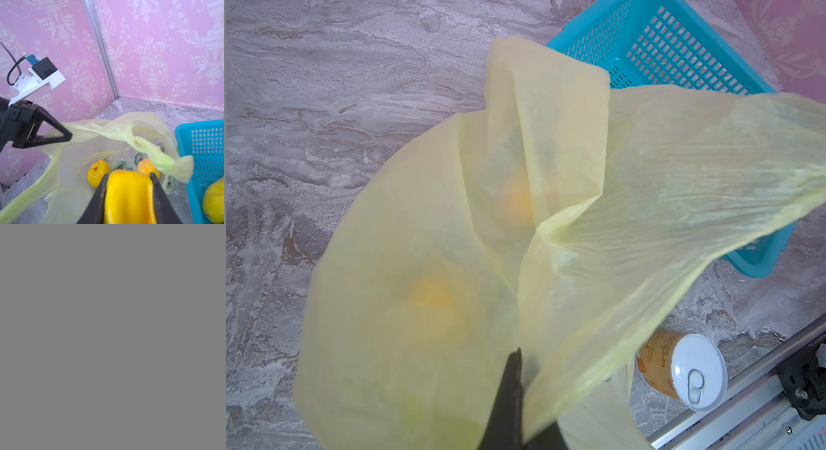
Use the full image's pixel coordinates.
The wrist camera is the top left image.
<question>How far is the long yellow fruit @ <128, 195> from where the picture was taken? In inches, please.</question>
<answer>about 2.8 in</answer>
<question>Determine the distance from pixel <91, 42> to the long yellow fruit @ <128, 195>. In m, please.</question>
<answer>about 0.829 m</answer>
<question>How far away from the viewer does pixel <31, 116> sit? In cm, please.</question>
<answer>about 21.3 cm</answer>
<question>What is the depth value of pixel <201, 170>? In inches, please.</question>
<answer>about 13.3 in</answer>
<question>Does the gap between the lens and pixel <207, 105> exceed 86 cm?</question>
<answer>nope</answer>
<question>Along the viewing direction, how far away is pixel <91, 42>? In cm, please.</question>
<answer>about 76.7 cm</answer>
